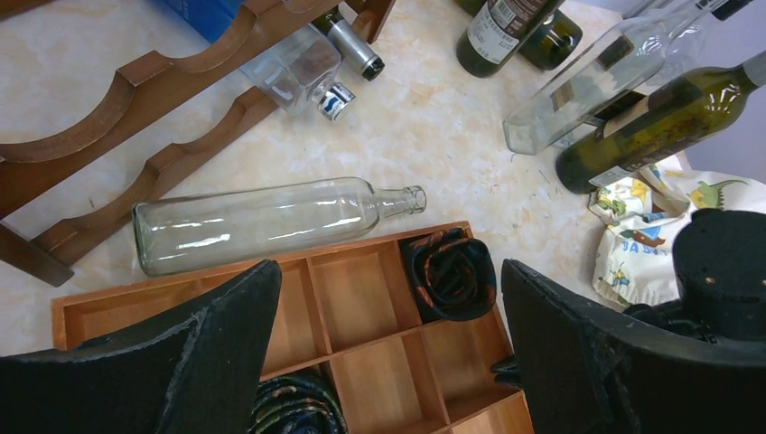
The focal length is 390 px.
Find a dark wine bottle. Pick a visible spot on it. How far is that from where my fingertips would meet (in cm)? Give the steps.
Where the fingertips would meet: at (389, 268), depth ≈ 14.9 cm
Dark wine bottle: at (695, 106), depth ≈ 40.4 cm
Ahead = object depth - fingertip depth = 40.4 - 14.9 = 25.5 cm
Right of the fingertips ≈ 32.0 cm
Down from the fingertips ≈ -13.5 cm
Total distance = √(ahead² + right² + down²) = √(25.5² + 32.0² + (-13.5)²) = 43.1 cm
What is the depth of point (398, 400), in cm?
36.1
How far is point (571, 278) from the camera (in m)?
0.501
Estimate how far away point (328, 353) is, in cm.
31.1
